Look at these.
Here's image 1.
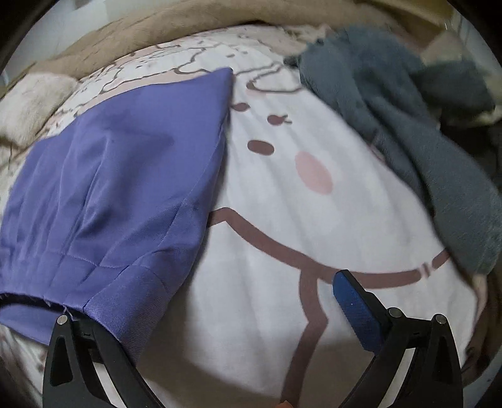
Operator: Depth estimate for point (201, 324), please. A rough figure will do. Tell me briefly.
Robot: Close to 102 mm.
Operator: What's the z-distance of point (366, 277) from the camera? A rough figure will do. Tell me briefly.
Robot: The depth is 113 mm.
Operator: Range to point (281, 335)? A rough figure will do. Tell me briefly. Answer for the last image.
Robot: Maybe 98 mm.
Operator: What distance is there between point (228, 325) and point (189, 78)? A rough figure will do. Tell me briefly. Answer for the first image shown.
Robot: That's roughly 370 mm.
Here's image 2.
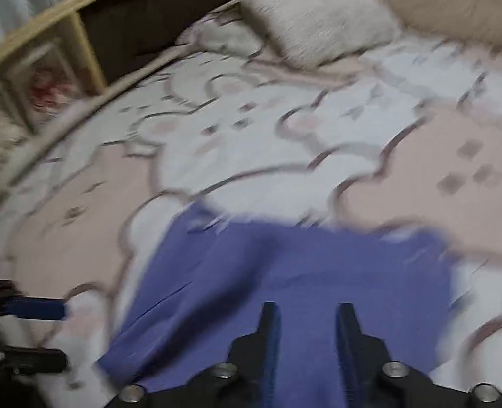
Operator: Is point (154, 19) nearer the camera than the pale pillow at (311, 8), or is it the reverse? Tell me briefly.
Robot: Pretty sure it's the pale pillow at (311, 8).
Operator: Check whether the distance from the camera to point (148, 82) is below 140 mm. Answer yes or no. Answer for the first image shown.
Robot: no
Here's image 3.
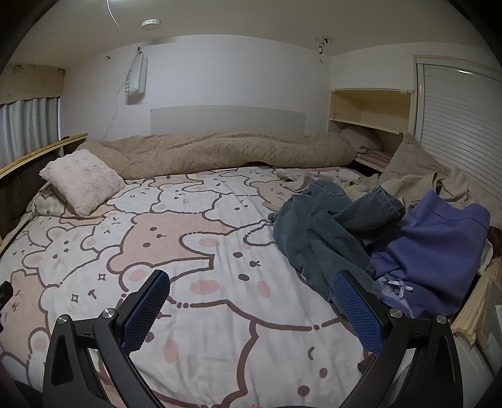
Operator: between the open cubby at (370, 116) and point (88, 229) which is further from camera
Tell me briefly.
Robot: the open cubby at (370, 116)
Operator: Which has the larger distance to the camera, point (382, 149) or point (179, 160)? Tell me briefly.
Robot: It would be point (382, 149).
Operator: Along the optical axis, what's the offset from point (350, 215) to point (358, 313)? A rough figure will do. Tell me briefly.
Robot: Roughly -363 mm.
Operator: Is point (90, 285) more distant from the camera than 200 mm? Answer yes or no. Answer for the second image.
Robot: yes
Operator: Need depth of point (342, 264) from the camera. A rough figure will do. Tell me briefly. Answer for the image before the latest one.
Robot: Point (342, 264) sits about 219 mm away.
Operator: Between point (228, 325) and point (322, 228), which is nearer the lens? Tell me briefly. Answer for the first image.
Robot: Point (228, 325) is closest.
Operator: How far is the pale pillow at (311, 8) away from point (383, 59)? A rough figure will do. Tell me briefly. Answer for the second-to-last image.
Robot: It's about 201 mm.
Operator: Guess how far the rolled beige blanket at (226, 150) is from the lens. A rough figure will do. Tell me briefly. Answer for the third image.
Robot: 1052 mm from the camera.
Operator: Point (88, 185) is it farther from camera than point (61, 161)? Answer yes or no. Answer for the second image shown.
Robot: no
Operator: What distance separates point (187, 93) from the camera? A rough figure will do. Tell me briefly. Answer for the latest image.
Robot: Maybe 1073 mm.
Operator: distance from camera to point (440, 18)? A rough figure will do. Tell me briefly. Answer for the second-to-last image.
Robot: Roughly 611 mm from the viewpoint.
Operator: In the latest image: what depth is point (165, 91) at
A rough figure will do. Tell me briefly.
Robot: 1020 mm from the camera.
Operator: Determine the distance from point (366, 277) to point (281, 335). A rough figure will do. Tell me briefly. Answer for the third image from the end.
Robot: Roughly 69 mm.
